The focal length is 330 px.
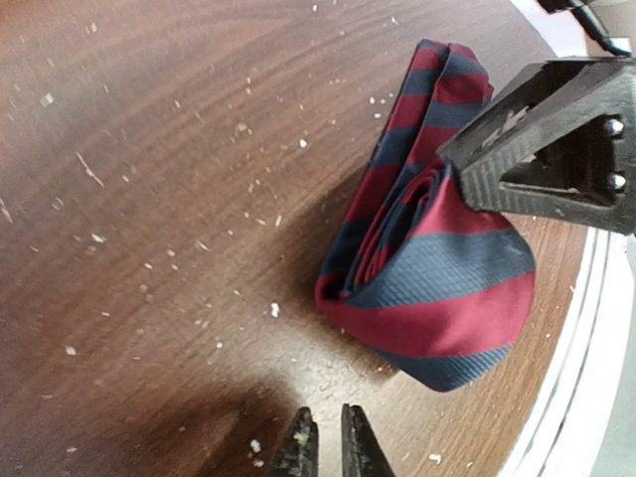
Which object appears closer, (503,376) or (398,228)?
(398,228)

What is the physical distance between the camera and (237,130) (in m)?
0.130

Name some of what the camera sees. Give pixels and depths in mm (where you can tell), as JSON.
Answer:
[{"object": "tie", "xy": [427, 277]}, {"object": "counter", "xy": [150, 199], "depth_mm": 109}]

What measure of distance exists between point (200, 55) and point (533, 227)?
0.751 ft

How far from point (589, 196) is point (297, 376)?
134 millimetres

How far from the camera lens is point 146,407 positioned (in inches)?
3.57

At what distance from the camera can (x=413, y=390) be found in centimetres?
13.3

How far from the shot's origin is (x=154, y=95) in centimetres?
11.8

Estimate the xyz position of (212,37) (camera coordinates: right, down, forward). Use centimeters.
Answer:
(-5.7, -10.5, 13.7)

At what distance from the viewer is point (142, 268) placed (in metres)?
0.102

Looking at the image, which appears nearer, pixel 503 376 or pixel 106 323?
pixel 106 323

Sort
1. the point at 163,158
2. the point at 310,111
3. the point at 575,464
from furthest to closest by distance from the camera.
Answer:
1. the point at 575,464
2. the point at 310,111
3. the point at 163,158

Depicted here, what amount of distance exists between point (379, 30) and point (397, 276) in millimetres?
186

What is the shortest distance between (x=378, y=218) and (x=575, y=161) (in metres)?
0.099

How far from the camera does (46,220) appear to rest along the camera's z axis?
90mm

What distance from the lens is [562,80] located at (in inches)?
4.58

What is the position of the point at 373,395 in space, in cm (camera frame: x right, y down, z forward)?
(1.8, 5.9, 12.5)

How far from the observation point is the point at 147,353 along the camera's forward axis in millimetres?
96
